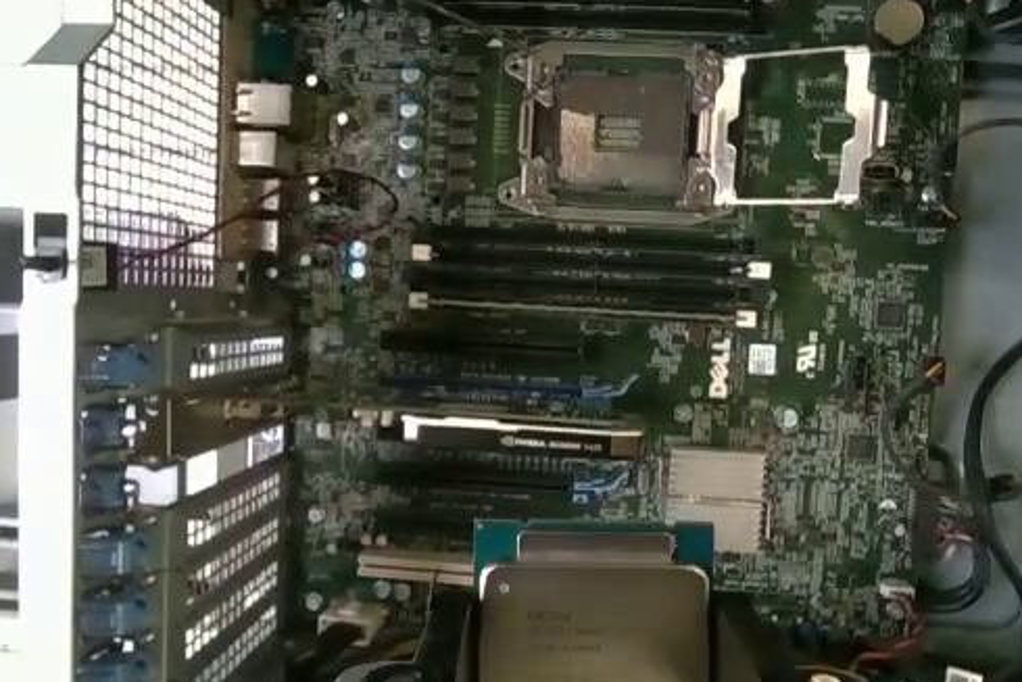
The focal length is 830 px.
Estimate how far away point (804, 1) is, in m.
0.350
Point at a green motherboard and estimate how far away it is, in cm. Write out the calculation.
Pixel: (633, 278)
Edges: (299, 257), (941, 282)
Size in the image = √((941 - 299)² + (282 - 257)²) = 642 px
Physical size ≈ 28.0 cm
Depth = focal length · physical size / size in the image = 830 · 28.0 / 642 = 36.2 cm
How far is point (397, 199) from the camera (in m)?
0.369
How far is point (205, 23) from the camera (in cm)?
31.9
